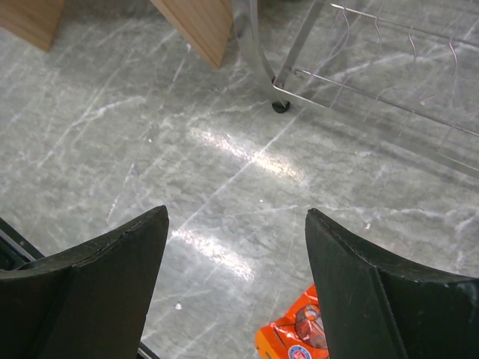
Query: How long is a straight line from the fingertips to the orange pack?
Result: The fingertips are 23 centimeters from the orange pack.
